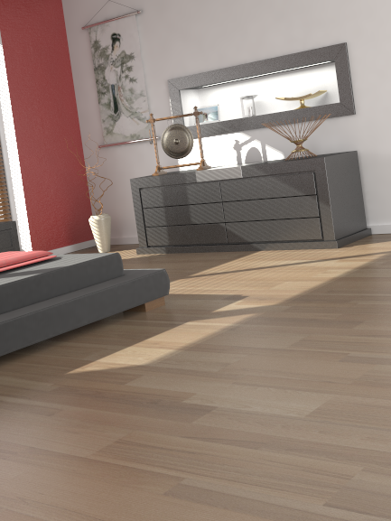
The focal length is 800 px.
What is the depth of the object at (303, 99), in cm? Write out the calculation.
Edges: (275, 99), (326, 90)
Actual size ≈ 38.9 cm
Apparent size = sqrt((326 - 275)^2 + (99 - 90)^2) = 52 px
Depth = focal length * actual size / apparent size = 800 * 38.9 / 52 = 598.5 cm
